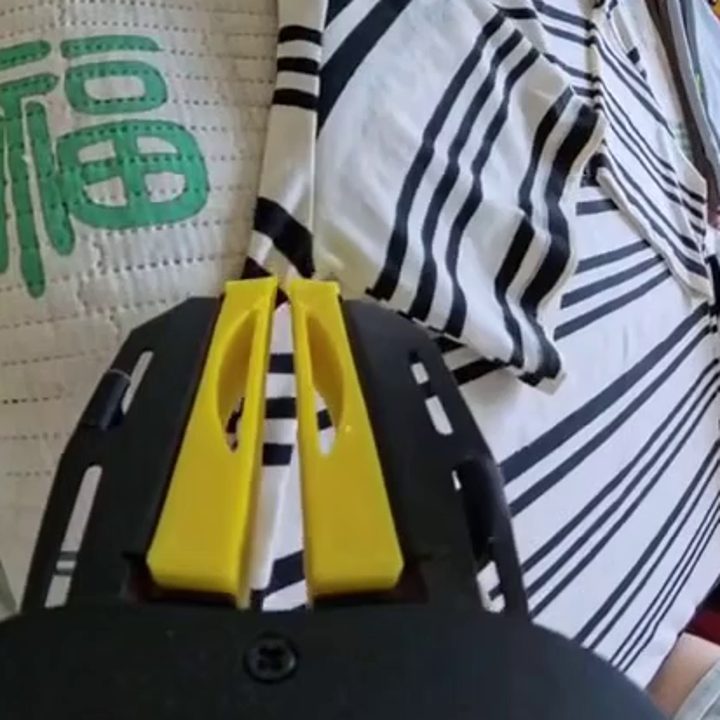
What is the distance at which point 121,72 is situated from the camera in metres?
0.195

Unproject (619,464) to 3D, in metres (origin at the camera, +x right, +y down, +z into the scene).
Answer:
(0.227, 0.096, 0.399)

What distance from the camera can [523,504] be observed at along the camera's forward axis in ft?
1.023

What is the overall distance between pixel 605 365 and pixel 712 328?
1.159 ft

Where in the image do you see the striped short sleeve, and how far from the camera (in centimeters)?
[504, 206], 32.9 centimeters

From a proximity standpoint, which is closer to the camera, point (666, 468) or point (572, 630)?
point (572, 630)

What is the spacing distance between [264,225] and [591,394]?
0.943 feet

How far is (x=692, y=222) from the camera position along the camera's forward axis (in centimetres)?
56.0

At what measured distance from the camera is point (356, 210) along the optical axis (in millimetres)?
255

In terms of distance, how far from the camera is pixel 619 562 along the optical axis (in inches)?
15.89

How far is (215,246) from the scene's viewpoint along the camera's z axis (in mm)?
220

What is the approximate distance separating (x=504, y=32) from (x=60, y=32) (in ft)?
1.160

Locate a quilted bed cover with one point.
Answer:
(112, 82)

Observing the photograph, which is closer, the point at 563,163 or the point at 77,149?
the point at 77,149

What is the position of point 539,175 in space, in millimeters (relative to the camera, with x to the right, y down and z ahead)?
(149, -143, 364)

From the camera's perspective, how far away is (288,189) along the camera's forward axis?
0.244 metres

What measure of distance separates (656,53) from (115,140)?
0.880 m

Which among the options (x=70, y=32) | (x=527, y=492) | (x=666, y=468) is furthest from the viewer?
(x=666, y=468)

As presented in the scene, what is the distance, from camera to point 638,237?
1.524ft
